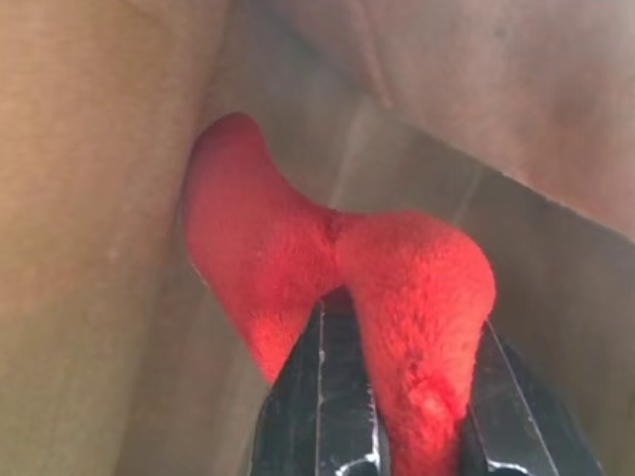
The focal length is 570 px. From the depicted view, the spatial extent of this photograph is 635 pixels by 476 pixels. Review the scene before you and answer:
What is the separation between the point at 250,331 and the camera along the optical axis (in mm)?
110

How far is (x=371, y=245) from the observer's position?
0.273 ft

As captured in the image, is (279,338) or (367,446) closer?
(367,446)

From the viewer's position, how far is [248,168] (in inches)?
4.70

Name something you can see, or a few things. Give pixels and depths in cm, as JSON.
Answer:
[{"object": "red chili", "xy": [364, 284], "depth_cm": 7.8}]

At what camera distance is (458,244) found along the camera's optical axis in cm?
7.6

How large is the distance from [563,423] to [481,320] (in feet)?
0.051

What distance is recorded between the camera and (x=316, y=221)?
10.3cm

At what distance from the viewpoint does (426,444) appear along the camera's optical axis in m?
0.063

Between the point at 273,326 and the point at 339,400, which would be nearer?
the point at 339,400

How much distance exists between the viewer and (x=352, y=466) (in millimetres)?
58

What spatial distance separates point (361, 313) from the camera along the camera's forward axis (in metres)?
0.075

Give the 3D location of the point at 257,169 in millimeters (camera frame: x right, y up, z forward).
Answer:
(-12, 14, 119)

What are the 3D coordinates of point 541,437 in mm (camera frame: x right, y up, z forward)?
(25, -22, 61)
